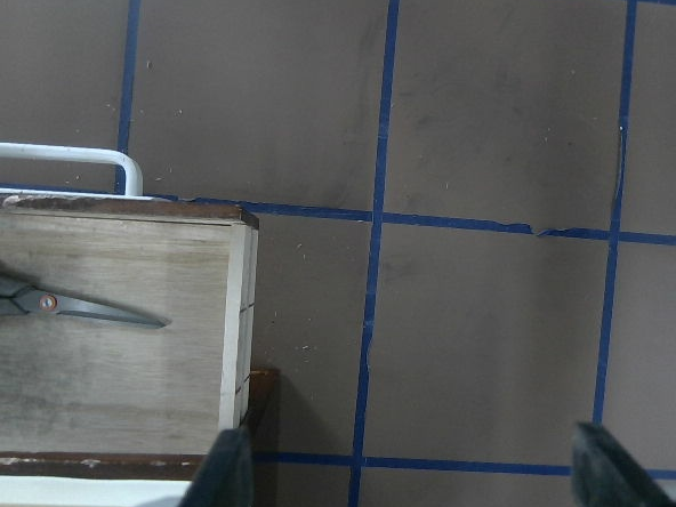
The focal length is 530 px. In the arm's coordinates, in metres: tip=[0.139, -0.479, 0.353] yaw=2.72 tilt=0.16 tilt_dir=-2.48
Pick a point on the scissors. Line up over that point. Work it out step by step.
Scissors: pixel (21, 299)
Where the gripper would land: (356, 321)
Error right in the picture ≈ -0.238 m
Error up in the picture ≈ 0.036 m
Picture right, in the arm's axes = (cos(yaw), sin(yaw)) = (cos(2.72), sin(2.72)) = (-0.912, 0.409)
Picture up, in the arm's axes = (-sin(yaw), cos(yaw)) = (-0.409, -0.912)
Move = error right × picture right + error up × picture up = -0.238 × (-0.912, 0.409) + 0.036 × (-0.409, -0.912) = (0.202, -0.130) m
Goal = tip + move = (0.139, -0.479) + (0.202, -0.130) = (0.341, -0.609) m
Distance to move = √(0.202² + (-0.130)²) = 0.240 m
Lined up already (within 0.02 m)? 0.240 ≥ 0.02, so no
